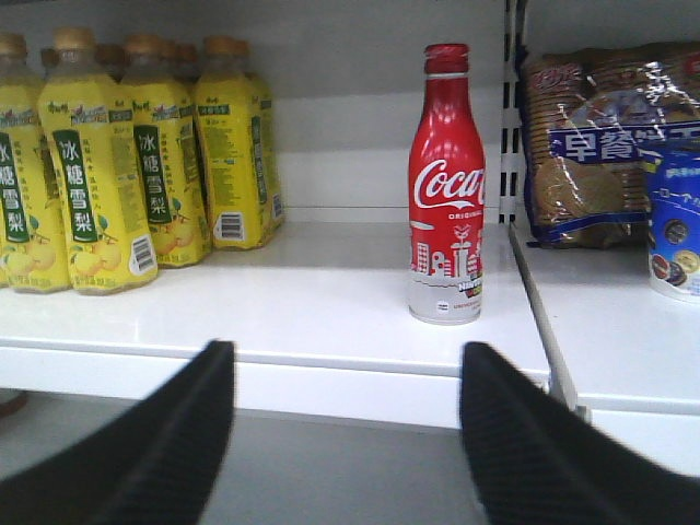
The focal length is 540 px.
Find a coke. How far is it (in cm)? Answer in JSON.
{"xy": [445, 186], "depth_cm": 35.0}
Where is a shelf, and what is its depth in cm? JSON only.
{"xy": [327, 295], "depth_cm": 42.3}
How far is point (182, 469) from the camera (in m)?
0.084
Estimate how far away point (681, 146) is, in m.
0.404
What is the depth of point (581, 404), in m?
0.284
